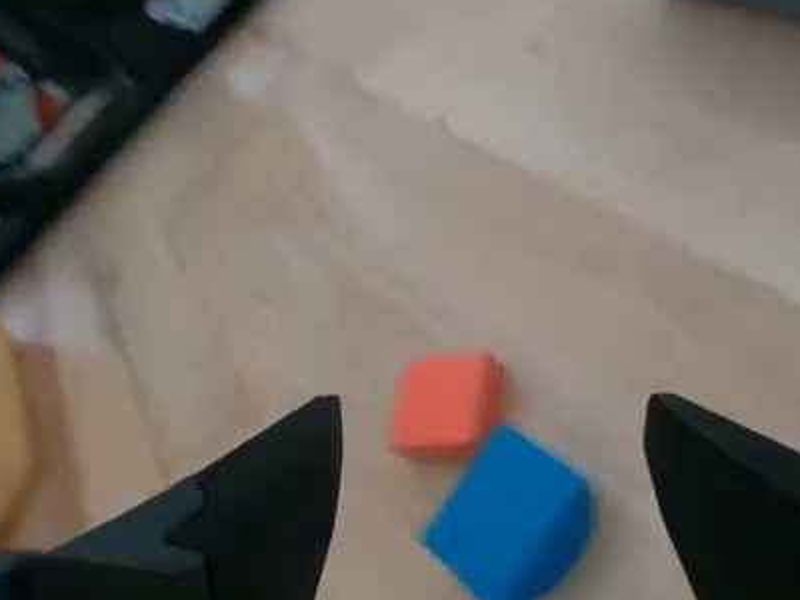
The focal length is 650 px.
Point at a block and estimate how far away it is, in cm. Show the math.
Pixel: (509, 533)
Endpoints: (470, 591), (559, 461)
Span in pixels = √((559 - 470)² + (591 - 461)²) = 158 px
Real span ≈ 3.8 cm
Distance from the camera = focal length × real span / span in pixels = 650 × 3.8 / 158 = 15.6 cm
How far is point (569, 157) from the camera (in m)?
0.240
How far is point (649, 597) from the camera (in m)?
0.151
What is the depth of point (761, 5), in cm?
21.2
